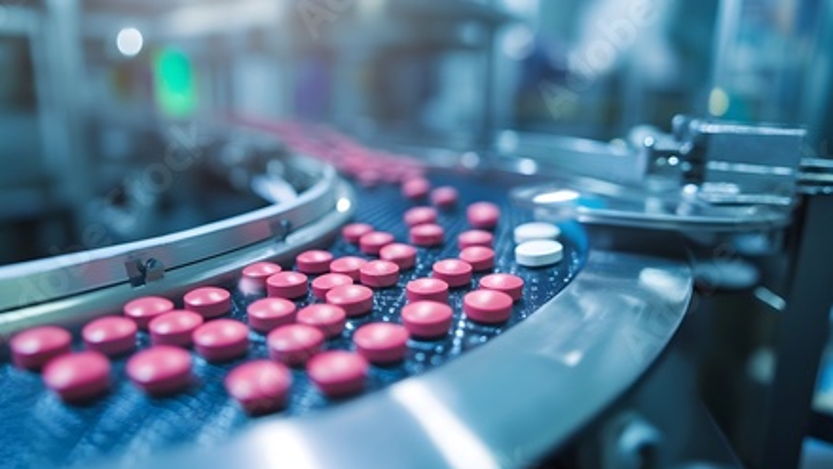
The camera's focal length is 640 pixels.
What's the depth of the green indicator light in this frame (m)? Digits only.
0.436
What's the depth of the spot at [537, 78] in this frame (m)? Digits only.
0.410
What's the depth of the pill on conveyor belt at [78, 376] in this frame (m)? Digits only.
0.096
